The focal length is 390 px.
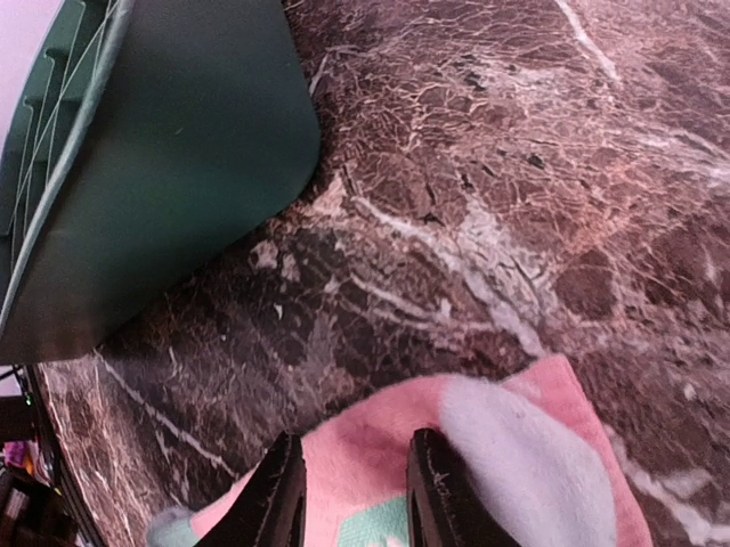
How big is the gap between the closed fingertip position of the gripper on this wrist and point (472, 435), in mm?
32

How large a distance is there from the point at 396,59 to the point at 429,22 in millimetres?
19

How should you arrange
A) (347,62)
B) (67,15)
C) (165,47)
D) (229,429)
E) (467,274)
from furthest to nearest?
1. (67,15)
2. (229,429)
3. (347,62)
4. (467,274)
5. (165,47)

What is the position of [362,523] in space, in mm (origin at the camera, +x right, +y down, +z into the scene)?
(2, 77, 103)

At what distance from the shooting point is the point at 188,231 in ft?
0.41

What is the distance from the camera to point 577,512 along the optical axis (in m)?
0.07

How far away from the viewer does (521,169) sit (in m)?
0.10

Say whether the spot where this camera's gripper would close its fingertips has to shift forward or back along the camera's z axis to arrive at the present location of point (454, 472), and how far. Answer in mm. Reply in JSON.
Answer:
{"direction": "back", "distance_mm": 18}

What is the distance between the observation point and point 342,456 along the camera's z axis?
11.1 cm

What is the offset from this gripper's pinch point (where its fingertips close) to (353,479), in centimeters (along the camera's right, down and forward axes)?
(-0.1, 1.1, 1.4)

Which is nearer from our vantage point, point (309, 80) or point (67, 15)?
point (309, 80)

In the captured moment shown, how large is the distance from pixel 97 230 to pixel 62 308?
0.07 meters

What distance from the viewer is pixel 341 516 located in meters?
0.11

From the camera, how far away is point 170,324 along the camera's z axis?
0.18 m

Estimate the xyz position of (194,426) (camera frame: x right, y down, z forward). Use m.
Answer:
(-0.077, 0.074, 0.167)

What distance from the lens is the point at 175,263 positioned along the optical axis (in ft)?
0.48

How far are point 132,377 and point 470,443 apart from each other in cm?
20.6

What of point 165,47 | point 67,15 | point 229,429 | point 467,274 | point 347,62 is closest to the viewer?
point 165,47

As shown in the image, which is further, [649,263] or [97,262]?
[97,262]

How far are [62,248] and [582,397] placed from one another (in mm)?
152

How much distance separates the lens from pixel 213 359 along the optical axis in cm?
16.1

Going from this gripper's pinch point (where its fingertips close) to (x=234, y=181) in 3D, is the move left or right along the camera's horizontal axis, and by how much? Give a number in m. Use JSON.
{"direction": "left", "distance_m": 0.035}

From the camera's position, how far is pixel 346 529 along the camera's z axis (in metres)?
0.11

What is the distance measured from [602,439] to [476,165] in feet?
0.27

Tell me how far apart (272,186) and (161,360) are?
12.6cm

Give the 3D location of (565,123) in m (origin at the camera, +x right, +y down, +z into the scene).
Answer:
(0.057, -0.040, 0.090)
